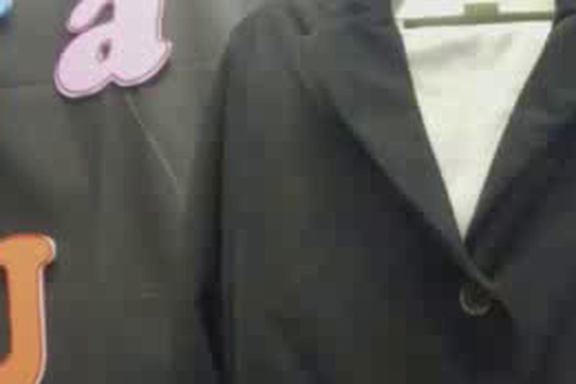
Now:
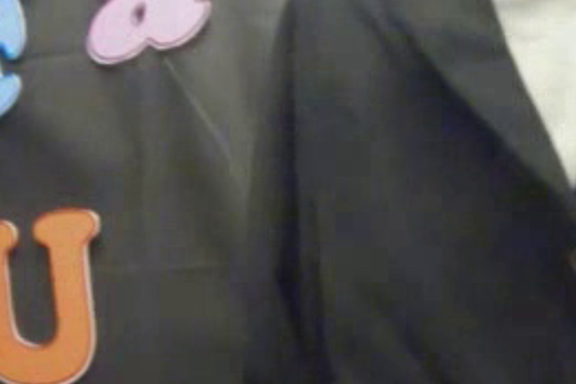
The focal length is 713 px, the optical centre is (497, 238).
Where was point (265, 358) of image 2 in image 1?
[188, 380]
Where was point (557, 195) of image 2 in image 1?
[446, 238]
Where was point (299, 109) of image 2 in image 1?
[227, 151]
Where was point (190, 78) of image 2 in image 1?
[148, 115]
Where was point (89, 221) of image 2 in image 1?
[46, 247]
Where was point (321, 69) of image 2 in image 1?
[248, 115]
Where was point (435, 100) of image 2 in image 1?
[343, 147]
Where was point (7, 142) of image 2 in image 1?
out of view
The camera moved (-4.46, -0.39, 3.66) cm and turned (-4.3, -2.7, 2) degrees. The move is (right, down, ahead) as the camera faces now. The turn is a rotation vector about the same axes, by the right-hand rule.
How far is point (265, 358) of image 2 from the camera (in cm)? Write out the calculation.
Match in image 1: (188, 380)
Lens distortion: too large to triangulate
Depth ≈ 47.3 cm
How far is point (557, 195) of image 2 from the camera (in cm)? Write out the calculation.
Match in image 1: (446, 238)
Lens distortion: too large to triangulate
Depth ≈ 39.5 cm
